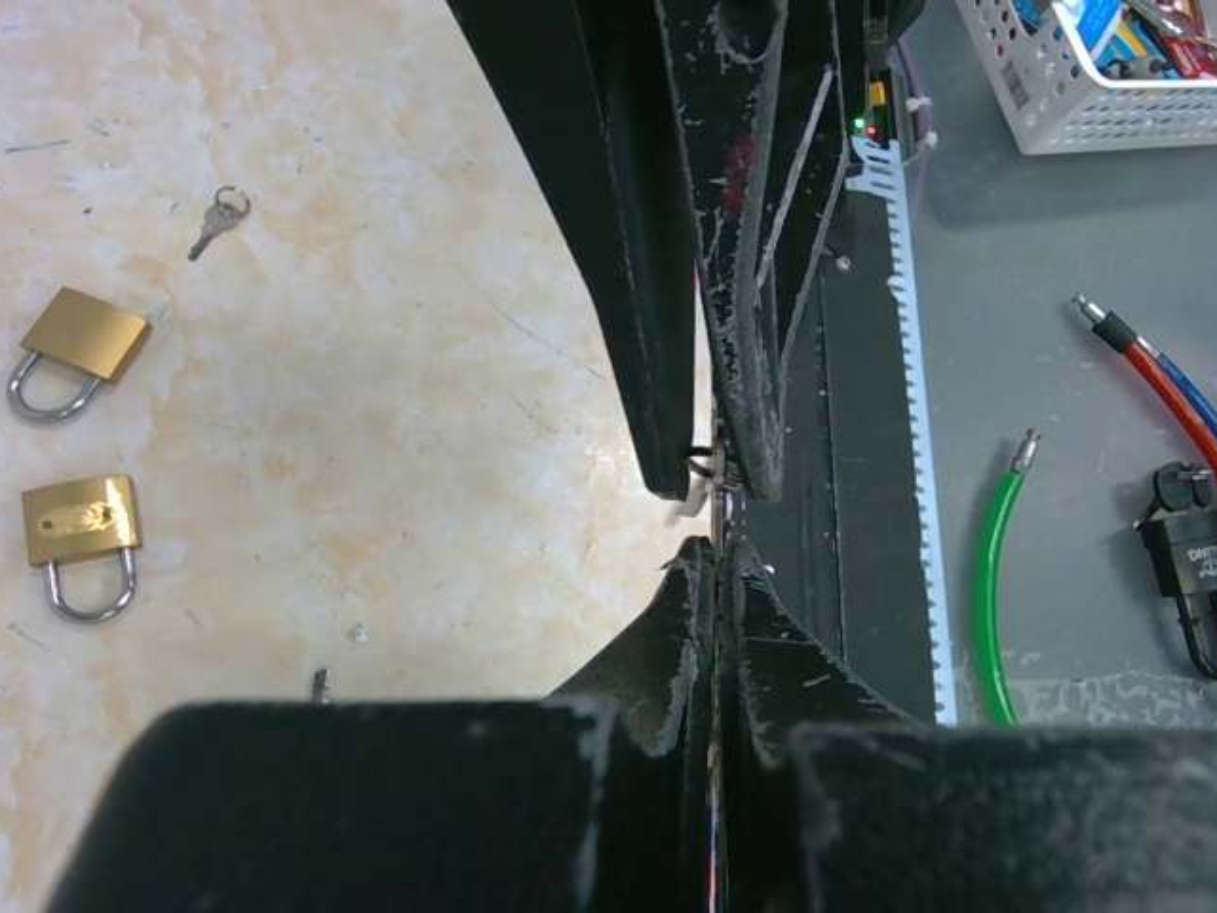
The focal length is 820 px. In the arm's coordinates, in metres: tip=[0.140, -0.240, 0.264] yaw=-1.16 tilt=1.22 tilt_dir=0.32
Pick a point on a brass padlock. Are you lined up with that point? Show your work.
Brass padlock: pixel (86, 333)
Spot straight below the gripper: (579, 675)
Error right in the image ≈ -0.222 m
Error up in the image ≈ 0.134 m
Image right, in the arm's axes = (cos(yaw), sin(yaw)) = (cos(-1.16), sin(-1.16)) = (0.399, -0.917)
Image up, in the arm's axes = (-sin(yaw), cos(yaw)) = (0.917, 0.399)
Move = error right × image right + error up × image up = -0.222 × (0.399, -0.917) + 0.134 × (0.917, 0.399) = (0.034, 0.257) m
New position = tip + move = (0.140, -0.240) + (0.034, 0.257) = (0.174, 0.017) m
Distance to move = √(0.034² + 0.257²) = 0.259 m
Lined up (within 0.02 m)? 0.259 ≥ 0.02, so no
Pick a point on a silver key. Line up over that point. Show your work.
Silver key: pixel (227, 210)
Spot straight below the gripper: (579, 675)
Error right in the image ≈ -0.185 m
Error up in the image ≈ 0.213 m
Image right, in the arm's axes = (cos(yaw), sin(yaw)) = (cos(-1.16), sin(-1.16)) = (0.399, -0.917)
Image up, in the arm's axes = (-sin(yaw), cos(yaw)) = (0.917, 0.399)
Move = error right × image right + error up × image up = -0.185 × (0.399, -0.917) + 0.213 × (0.917, 0.399) = (0.122, 0.255) m
New position = tip + move = (0.140, -0.240) + (0.122, 0.255) = (0.262, 0.015) m
Distance to move = √(0.122² + 0.255²) = 0.283 m
Already lined up (within 0.02 m)? 0.283 ≥ 0.02, so no
